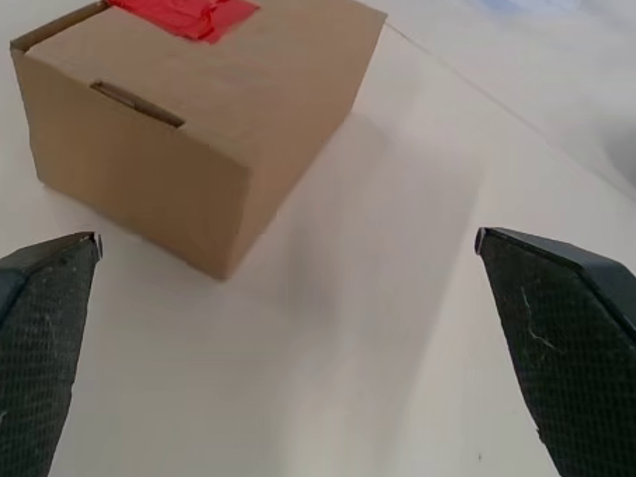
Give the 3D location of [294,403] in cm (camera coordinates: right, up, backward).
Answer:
(-0.8, -5.3, -18.2)

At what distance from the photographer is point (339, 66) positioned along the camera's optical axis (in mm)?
226

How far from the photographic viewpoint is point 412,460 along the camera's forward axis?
7.03 inches

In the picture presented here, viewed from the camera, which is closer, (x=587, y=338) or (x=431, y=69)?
(x=587, y=338)

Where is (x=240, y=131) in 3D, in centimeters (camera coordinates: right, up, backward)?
(-2.4, 3.3, -16.9)

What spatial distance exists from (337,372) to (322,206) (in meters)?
0.081

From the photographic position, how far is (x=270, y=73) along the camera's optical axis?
0.199m

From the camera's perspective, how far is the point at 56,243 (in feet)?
0.290

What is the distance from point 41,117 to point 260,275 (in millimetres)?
97

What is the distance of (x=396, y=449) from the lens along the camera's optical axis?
0.591 feet

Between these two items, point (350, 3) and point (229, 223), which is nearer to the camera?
point (229, 223)

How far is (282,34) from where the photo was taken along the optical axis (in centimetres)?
22.4

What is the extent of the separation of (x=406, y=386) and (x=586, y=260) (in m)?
0.125

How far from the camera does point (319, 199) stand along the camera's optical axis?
25.1 centimetres

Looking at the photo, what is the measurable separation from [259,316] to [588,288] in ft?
0.454

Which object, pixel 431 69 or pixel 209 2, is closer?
pixel 209 2

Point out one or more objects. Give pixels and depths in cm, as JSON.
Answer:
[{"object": "box", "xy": [195, 104], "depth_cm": 17.1}]

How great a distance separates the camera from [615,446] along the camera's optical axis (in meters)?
0.071
